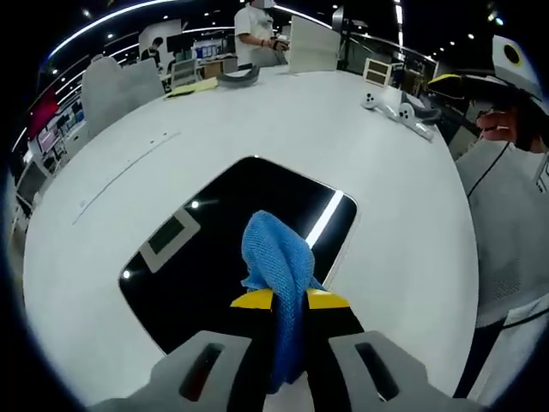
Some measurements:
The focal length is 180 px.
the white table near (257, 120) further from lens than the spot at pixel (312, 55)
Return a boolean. False
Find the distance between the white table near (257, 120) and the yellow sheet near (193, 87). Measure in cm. Roughly 56.5 cm.
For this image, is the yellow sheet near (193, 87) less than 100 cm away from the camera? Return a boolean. True
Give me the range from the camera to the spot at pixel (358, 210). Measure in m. Roughly 0.181 m.
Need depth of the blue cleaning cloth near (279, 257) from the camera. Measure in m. Roughly 0.115 m.
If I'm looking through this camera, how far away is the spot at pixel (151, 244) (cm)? Roughly 14.4 cm.
